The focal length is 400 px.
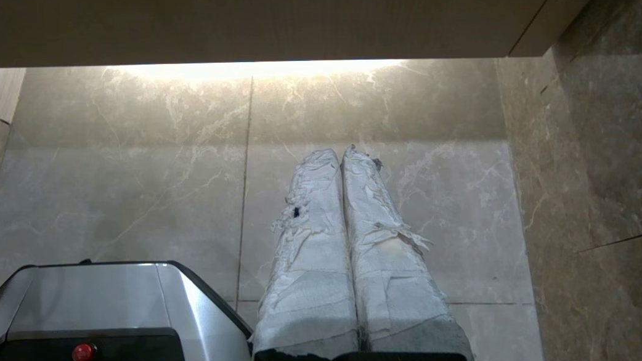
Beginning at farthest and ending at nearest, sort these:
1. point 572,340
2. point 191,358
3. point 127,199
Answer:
point 127,199
point 572,340
point 191,358

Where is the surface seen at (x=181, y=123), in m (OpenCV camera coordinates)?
(-0.296, -0.120, 0.827)

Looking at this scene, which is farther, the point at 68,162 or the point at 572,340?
the point at 68,162

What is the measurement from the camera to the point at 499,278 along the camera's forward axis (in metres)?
0.705

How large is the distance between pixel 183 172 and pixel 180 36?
0.292m

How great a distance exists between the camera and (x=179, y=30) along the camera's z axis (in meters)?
0.579

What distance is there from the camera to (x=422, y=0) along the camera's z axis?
54.5 cm

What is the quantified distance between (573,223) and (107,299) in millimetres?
664

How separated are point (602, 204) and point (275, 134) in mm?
556

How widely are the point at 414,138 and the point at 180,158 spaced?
0.475 m

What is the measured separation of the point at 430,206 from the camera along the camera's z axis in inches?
29.70

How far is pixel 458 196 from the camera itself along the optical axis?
0.760 meters

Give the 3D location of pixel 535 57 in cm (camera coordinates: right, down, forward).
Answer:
(36.9, -21.1, 69.8)

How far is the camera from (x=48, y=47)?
1.995 feet

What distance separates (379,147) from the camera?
2.618ft

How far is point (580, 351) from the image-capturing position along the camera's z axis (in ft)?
1.950

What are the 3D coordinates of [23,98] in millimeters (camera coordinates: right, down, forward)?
(-666, -182, 855)

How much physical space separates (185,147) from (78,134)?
0.241 metres

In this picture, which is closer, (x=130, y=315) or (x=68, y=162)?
(x=130, y=315)

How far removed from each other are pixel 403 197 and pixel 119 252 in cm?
55.6

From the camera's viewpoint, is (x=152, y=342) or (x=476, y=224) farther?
(x=476, y=224)

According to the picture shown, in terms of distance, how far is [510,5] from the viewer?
556 millimetres

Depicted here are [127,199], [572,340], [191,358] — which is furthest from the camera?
[127,199]
